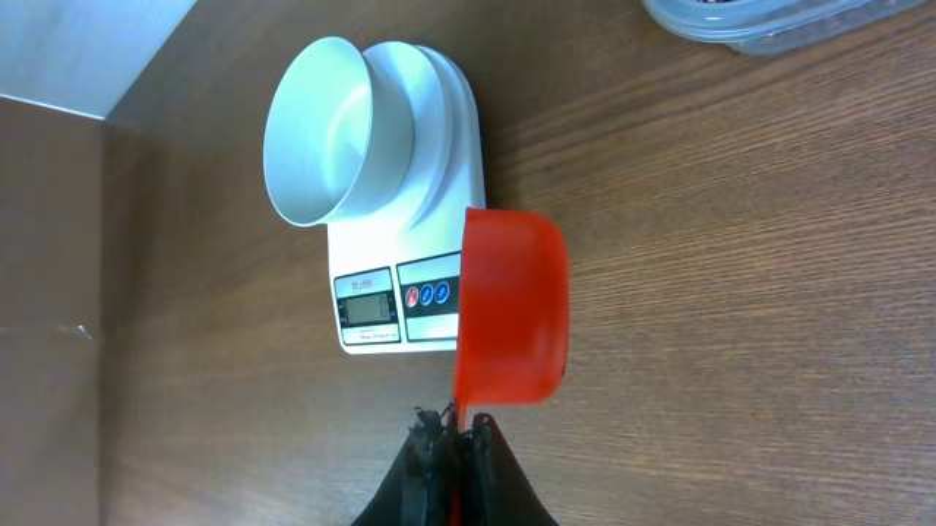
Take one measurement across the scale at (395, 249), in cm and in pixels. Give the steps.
Physical span ≈ 21.8 cm
Opposite edges: (378, 352), (439, 53)
Apparent span = sqrt((439 - 378)^2 + (352 - 53)^2) = 305 px
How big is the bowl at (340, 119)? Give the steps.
Physical span ≈ 11.3 cm
Opposite edges: (338, 38), (338, 221)
Apparent span = 221 - 38 = 183 px
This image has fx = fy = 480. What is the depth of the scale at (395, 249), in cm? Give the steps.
Depth = focal length * physical span / apparent span = 480 * 21.8 / 305 = 34.3 cm
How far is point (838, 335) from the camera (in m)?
0.197
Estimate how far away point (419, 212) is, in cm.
31.3
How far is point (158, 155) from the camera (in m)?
0.727
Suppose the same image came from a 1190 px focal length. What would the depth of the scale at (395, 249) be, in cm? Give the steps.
Depth = focal length * physical span / apparent span = 1190 * 21.8 / 305 = 85.1 cm
